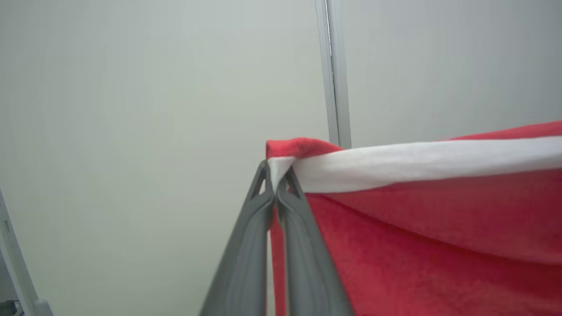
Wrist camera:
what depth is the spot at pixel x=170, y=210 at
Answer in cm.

63.8 cm

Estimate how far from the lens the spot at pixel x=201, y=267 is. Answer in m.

0.678 m

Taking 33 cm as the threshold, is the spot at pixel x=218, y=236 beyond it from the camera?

Yes

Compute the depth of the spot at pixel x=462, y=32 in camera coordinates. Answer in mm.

644 mm

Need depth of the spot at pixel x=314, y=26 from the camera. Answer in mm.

610 mm

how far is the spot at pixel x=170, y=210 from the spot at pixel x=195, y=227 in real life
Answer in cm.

8.9 cm

